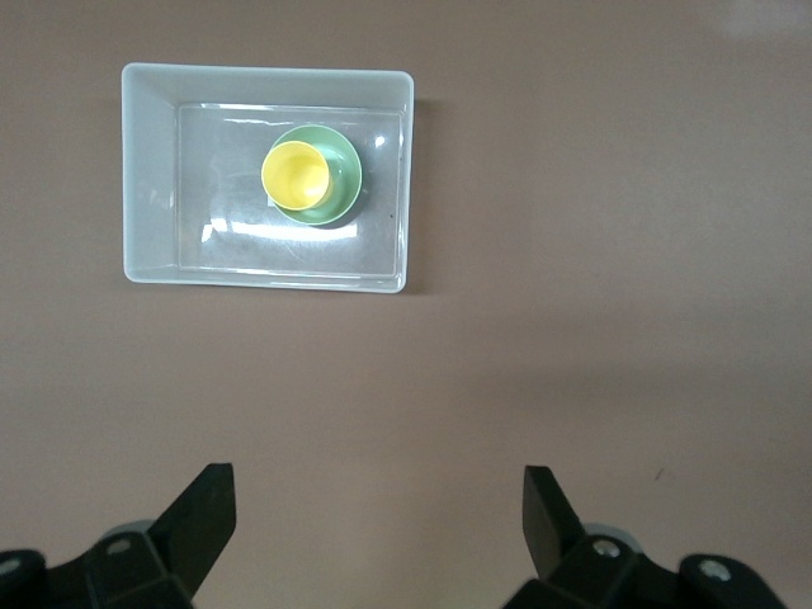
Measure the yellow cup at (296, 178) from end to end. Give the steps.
Physical span ≈ 7.6 cm
Edges: (296, 141), (296, 209)
Span in the image = 209 - 141 = 68 px
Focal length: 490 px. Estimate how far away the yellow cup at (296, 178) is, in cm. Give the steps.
Depth = focal length * physical span / span in the image = 490 * 7.6 / 68 = 54.8 cm
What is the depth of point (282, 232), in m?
0.648
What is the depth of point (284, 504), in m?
0.681
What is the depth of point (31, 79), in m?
0.630
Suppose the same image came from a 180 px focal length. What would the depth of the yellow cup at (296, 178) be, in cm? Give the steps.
Depth = focal length * physical span / span in the image = 180 * 7.6 / 68 = 20.1 cm
